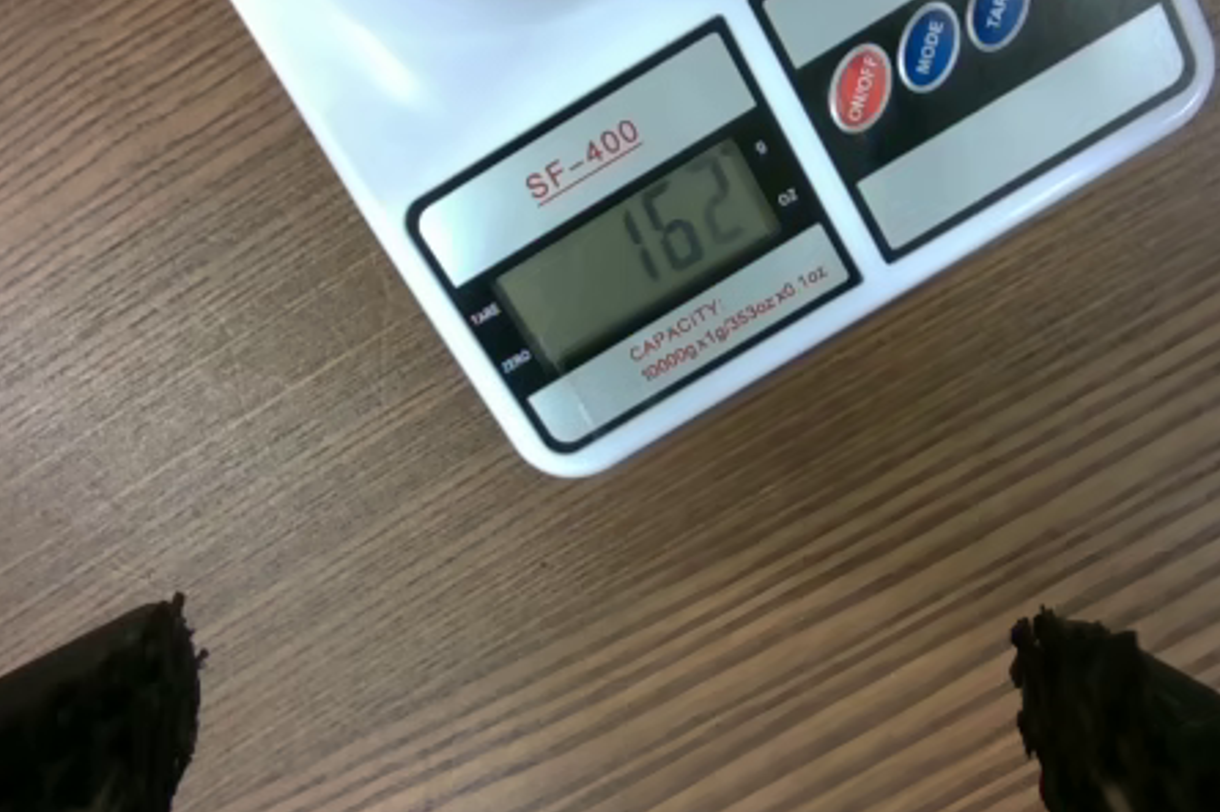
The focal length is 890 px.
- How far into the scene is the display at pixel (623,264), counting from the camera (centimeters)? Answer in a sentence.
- Relative to the camera, the display at pixel (623,264) sits at a depth of 16.5 centimeters.
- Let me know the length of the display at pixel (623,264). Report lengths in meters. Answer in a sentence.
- Physically, the display at pixel (623,264) is about 0.051 meters in length.
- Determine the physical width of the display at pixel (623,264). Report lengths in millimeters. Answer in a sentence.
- The estimated width of the display at pixel (623,264) is 20 millimeters.
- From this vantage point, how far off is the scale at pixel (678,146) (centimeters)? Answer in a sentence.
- The scale at pixel (678,146) has a depth from the camera of 16.1 centimeters.
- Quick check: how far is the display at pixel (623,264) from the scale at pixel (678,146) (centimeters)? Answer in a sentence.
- The display at pixel (623,264) and the scale at pixel (678,146) sit about 2.4 centimeters from each other.
